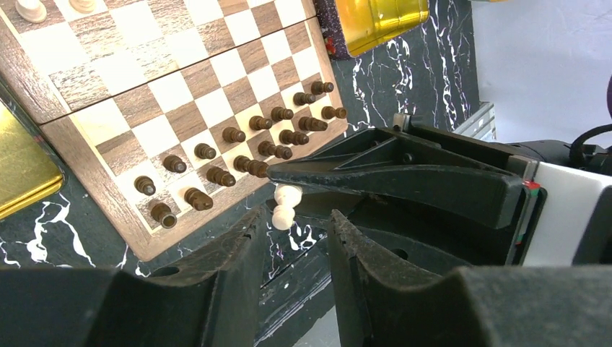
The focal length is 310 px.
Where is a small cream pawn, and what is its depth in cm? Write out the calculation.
Location: (283, 213)
Endpoints: (283, 205), (283, 230)
Apparent size = 230 - 205 = 25 px
Real size: about 1.3 cm
Depth = focal length * real size / apparent size = 310 * 1.3 / 25 = 16.1 cm
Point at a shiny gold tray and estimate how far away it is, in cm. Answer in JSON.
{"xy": [30, 173], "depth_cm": 24.5}
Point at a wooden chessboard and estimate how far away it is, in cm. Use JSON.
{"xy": [160, 70], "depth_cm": 27.1}
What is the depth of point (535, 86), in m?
0.60
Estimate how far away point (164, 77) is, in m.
0.27
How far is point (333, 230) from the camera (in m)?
0.12
